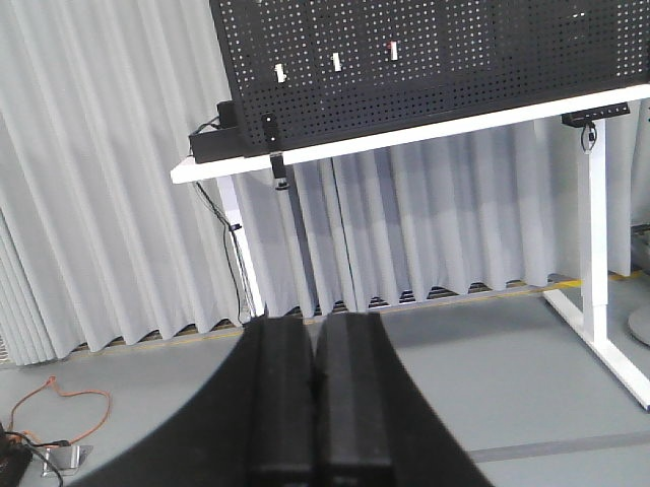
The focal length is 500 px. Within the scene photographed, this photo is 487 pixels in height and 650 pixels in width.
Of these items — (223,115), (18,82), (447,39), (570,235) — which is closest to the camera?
(447,39)

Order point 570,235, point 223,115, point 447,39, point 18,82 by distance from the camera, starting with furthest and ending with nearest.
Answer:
point 570,235
point 18,82
point 223,115
point 447,39

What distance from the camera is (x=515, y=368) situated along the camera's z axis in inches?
61.62

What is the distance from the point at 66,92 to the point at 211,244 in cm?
77.1

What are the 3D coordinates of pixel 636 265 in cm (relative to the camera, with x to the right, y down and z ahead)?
(126.4, 16.9, 198.0)

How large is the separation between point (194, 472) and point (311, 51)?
1119 millimetres

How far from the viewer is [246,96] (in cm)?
113.8

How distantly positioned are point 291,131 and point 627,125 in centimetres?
134.2

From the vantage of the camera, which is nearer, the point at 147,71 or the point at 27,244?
the point at 147,71

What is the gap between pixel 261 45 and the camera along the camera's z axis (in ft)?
3.62

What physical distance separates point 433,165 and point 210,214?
34.45 inches

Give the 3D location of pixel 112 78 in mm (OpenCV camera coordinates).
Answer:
(-739, -528, 1844)

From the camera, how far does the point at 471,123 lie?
3.710ft

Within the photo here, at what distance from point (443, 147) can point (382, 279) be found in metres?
0.58

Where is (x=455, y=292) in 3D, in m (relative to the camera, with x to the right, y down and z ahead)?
(0.574, 0.286, 2.036)

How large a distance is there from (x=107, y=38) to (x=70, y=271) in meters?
0.93

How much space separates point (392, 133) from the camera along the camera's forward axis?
1151 mm

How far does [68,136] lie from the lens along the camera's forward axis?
1878 millimetres

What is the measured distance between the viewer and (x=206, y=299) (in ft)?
6.82

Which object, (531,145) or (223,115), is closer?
(223,115)

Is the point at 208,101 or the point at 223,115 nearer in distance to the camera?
the point at 223,115

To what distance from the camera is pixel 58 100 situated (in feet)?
6.04

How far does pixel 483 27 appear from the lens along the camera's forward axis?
1093 mm
